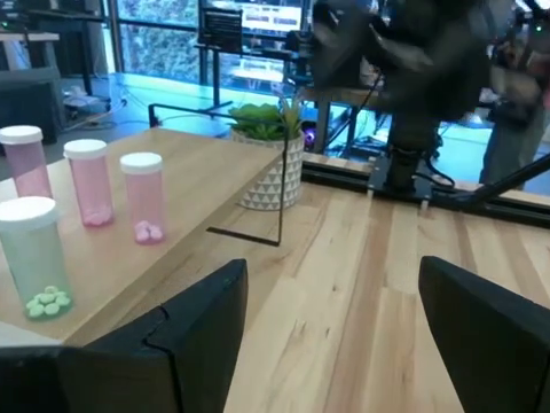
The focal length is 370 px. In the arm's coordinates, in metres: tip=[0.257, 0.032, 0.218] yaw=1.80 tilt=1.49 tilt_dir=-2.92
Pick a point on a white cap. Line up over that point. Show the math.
White cap: at (24, 213)
Going straight down, the gripper lands: below the picture
Gap right in the picture ≈ -0.139 m
Gap up in the picture ≈ 0.065 m
Picture right, in the arm's axes = (cos(yaw), sin(yaw)) = (cos(1.80), sin(1.80)) = (-0.227, 0.974)
Picture up, in the arm's axes = (-sin(yaw), cos(yaw)) = (-0.974, -0.227)
Move = gap right · picture right + gap up · picture up = -0.139 · (-0.227, 0.974) + 0.065 · (-0.974, -0.227) = (-0.032, -0.150) m
New position = tip + move = (0.257, 0.032) + (-0.032, -0.150) = (0.225, -0.118) m
Distance to move = √((-0.032)² + (-0.150)²) = 0.153 m
Already lined up (within 0.02 m)? 0.153 ≥ 0.02, so no
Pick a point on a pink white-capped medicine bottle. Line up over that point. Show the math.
Pink white-capped medicine bottle: at (141, 164)
Going straight down, the gripper lands: below the picture
Gap right in the picture ≈ -0.113 m
Gap up in the picture ≈ 0.141 m
Picture right, in the arm's axes = (cos(yaw), sin(yaw)) = (cos(1.80), sin(1.80)) = (-0.227, 0.974)
Picture up, in the arm's axes = (-sin(yaw), cos(yaw)) = (-0.974, -0.227)
Move = gap right · picture right + gap up · picture up = -0.113 · (-0.227, 0.974) + 0.141 · (-0.974, -0.227) = (-0.112, -0.142) m
New position = tip + move = (0.257, 0.032) + (-0.112, -0.142) = (0.145, -0.110) m
Distance to move = √((-0.112)² + (-0.142)²) = 0.181 m
Already lined up (within 0.02 m)? 0.181 ≥ 0.02, so no
